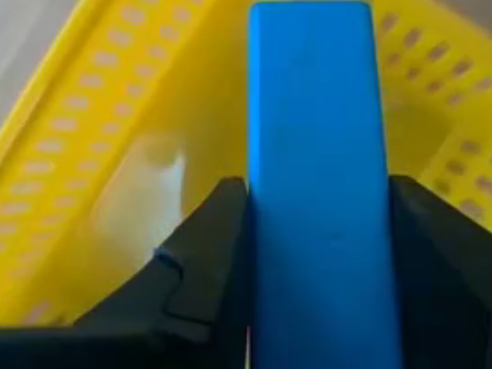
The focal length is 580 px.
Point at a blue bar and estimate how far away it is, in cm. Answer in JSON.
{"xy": [312, 140], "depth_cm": 9.8}
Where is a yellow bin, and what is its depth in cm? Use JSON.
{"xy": [117, 167], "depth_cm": 19.5}
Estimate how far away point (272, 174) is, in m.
0.10
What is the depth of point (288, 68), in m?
0.10
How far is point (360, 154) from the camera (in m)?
0.10
